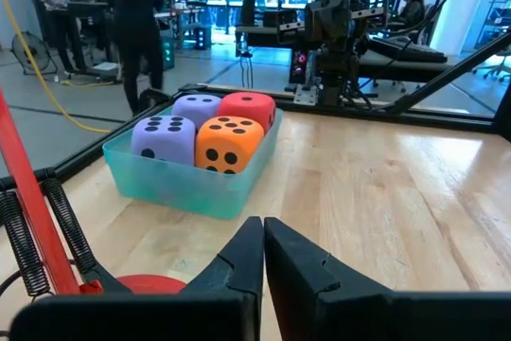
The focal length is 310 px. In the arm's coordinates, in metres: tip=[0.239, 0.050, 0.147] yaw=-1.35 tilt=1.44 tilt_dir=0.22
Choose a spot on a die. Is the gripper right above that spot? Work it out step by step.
Die: at (251, 105)
Spot straight below the gripper: below the image
Gap right in the image ≈ 0.016 m
Gap up in the image ≈ 0.348 m
Image right, in the arm's axes = (cos(yaw), sin(yaw)) = (cos(-1.35), sin(-1.35)) = (0.219, -0.976)
Image up, in the arm's axes = (-sin(yaw), cos(yaw)) = (0.976, 0.219)
Move = gap right × image right + gap up × image up = 0.016 × (0.219, -0.976) + 0.348 × (0.976, 0.219) = (0.343, 0.061) m
Goal = tip + move = (0.239, 0.050) + (0.343, 0.061) = (0.582, 0.111) m
Distance to move = √(0.343² + 0.061²) = 0.348 m
Lined up (within 0.02 m)? 0.348 ≥ 0.02, so no
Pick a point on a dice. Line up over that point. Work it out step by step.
Dice: at (229, 135)
Spot straight below the gripper: below the image
Gap right in the image ≈ -0.014 m
Gap up in the image ≈ 0.263 m
Image right, in the arm's axes = (cos(yaw), sin(yaw)) = (cos(-1.35), sin(-1.35)) = (0.219, -0.976)
Image up, in the arm's axes = (-sin(yaw), cos(yaw)) = (0.976, 0.219)
Move = gap right × image right + gap up × image up = -0.014 × (0.219, -0.976) + 0.263 × (0.976, 0.219) = (0.254, 0.071) m
Goal = tip + move = (0.239, 0.050) + (0.254, 0.071) = (0.493, 0.121) m
Distance to move = √(0.254² + 0.071²) = 0.264 m
Already lined up (within 0.02 m)? 0.264 ≥ 0.02, so no
